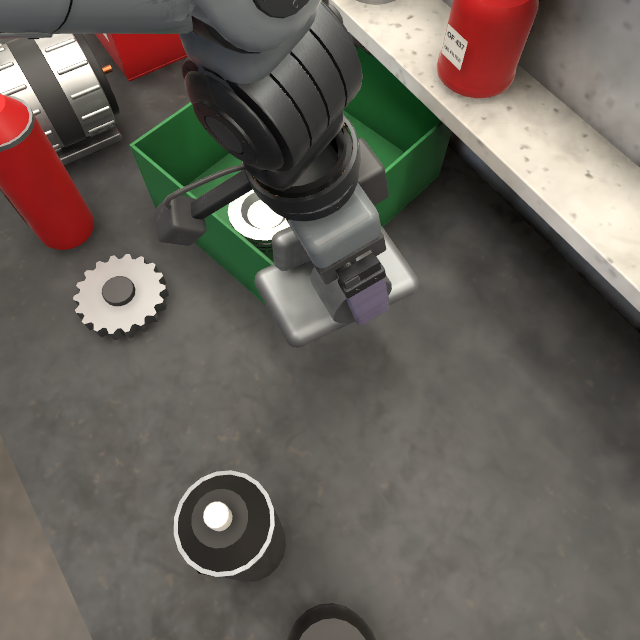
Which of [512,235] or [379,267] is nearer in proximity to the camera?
[379,267]

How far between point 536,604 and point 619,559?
0.091 meters

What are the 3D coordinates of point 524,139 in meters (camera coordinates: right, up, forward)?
(0.189, 0.166, 0.527)

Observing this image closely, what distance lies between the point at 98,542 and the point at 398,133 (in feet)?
1.861

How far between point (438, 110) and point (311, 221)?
278mm

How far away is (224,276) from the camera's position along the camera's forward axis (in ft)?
2.157

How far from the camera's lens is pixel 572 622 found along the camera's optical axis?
50.5 centimetres

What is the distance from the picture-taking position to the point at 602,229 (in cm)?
48.4

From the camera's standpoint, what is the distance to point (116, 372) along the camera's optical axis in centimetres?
60.6

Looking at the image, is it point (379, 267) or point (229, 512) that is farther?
point (379, 267)

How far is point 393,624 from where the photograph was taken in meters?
0.504

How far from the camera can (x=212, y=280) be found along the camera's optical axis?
65.5cm

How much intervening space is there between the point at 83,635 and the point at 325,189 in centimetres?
133.1

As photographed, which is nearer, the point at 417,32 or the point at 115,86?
the point at 417,32

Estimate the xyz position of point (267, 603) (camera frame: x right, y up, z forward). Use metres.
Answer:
(-0.047, -0.253, 0.511)

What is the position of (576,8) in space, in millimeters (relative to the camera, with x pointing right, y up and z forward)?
(218, 265, 486)

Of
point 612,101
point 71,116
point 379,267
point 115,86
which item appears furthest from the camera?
point 115,86

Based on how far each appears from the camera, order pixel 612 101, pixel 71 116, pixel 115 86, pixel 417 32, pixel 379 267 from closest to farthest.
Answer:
1. pixel 379 267
2. pixel 612 101
3. pixel 417 32
4. pixel 71 116
5. pixel 115 86

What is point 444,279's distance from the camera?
65.7cm

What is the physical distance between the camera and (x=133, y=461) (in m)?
0.565

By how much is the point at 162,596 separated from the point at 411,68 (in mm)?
552

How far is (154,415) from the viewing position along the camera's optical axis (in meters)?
0.585

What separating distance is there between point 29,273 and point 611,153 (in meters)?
0.623
